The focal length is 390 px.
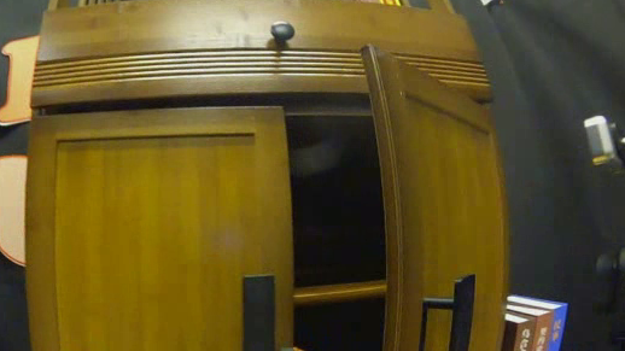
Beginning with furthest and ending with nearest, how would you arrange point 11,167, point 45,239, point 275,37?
point 11,167, point 275,37, point 45,239

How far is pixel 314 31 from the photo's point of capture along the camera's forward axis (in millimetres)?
445

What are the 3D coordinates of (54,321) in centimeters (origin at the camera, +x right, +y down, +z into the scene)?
(-25.8, 18.0, 31.1)

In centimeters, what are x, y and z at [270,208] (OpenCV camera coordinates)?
(-4.3, 3.9, 40.1)

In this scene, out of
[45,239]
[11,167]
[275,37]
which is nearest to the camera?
[45,239]

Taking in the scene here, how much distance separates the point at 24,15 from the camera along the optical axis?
82.5cm

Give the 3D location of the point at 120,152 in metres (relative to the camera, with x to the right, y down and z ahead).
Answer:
(-0.199, -0.029, 0.366)

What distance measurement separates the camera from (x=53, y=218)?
33.0 cm

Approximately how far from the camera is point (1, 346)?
2.268 ft

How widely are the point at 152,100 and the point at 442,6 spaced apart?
0.462 metres

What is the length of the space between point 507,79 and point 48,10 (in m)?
1.329

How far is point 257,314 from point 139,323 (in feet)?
0.420

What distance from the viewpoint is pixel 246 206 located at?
395mm

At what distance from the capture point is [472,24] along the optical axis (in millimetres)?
1227

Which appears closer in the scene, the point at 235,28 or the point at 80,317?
the point at 80,317

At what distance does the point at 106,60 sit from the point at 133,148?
12.5cm

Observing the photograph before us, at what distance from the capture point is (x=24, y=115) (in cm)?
75.9

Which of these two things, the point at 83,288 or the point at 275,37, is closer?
the point at 83,288

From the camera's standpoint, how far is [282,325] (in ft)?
1.218

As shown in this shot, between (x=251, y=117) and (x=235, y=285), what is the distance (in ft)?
0.667

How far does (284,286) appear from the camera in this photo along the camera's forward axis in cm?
38.8

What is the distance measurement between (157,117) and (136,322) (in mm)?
252

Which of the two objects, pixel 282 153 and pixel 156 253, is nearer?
pixel 156 253
